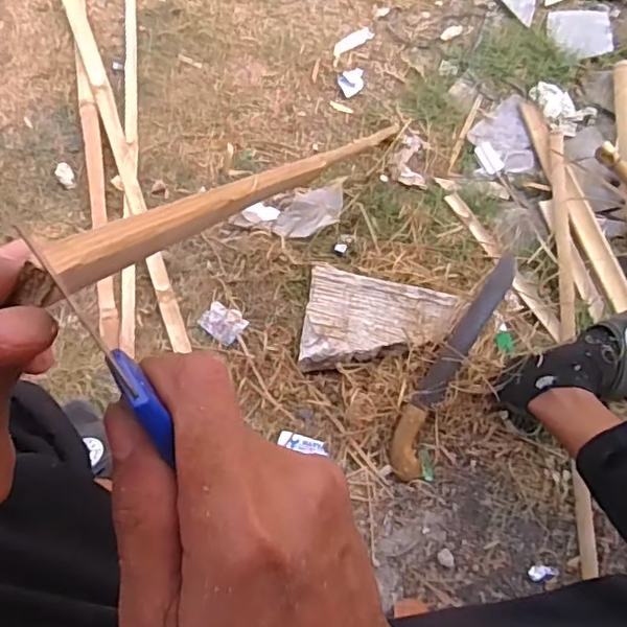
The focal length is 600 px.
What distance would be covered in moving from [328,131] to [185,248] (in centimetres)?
31.3

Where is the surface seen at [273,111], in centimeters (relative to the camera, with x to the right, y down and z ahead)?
(-6.8, -34.0, 100.7)

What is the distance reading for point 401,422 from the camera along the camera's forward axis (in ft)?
2.592

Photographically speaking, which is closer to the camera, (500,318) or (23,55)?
(500,318)

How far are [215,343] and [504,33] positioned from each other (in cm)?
74.1

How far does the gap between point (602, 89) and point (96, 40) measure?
874mm

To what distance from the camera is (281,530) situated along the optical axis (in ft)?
0.493

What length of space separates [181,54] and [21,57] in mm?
278

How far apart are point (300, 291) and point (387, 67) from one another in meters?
0.447

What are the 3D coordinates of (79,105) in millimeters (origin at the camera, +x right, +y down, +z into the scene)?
(-388, -347, 998)

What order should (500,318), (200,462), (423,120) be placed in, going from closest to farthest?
(200,462) < (500,318) < (423,120)

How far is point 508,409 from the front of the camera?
82.1cm

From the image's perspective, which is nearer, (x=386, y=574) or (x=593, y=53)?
(x=386, y=574)

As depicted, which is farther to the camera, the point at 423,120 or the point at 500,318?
the point at 423,120

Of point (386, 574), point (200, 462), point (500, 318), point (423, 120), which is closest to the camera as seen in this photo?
point (200, 462)

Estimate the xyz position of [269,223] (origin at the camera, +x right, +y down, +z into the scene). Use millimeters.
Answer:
(-69, -140, 930)

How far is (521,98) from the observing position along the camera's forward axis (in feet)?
3.290

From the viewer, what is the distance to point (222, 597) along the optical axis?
14.5cm

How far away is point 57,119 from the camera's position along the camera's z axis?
1.003 meters

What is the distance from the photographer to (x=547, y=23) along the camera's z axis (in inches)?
41.56

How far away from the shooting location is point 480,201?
0.936 meters

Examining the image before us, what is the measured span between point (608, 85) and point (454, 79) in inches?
10.43

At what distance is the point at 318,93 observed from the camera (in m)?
1.020
